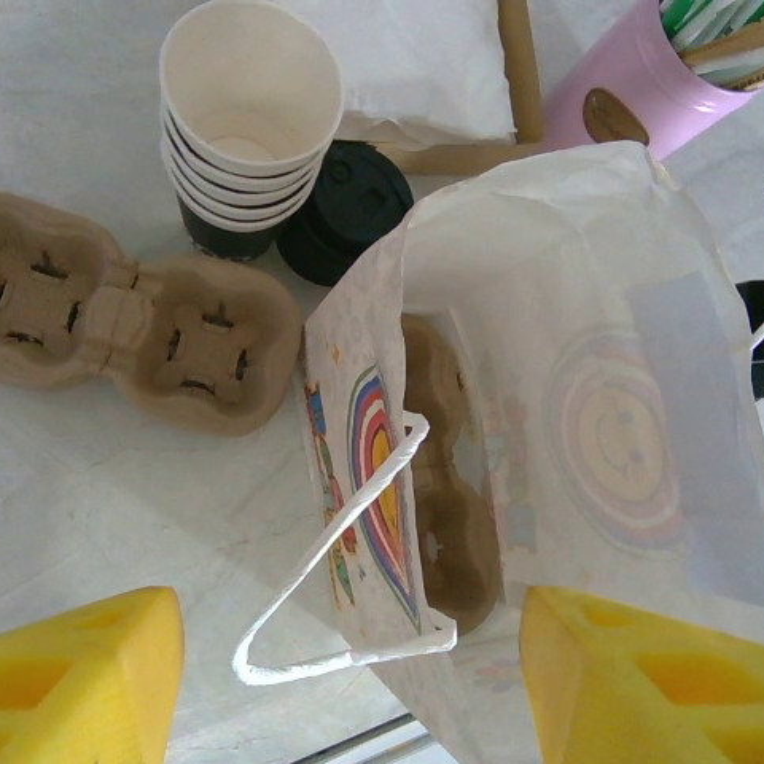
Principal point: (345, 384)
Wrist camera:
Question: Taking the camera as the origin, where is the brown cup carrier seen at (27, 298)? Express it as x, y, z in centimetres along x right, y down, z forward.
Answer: (-20.1, -5.4, 39.3)

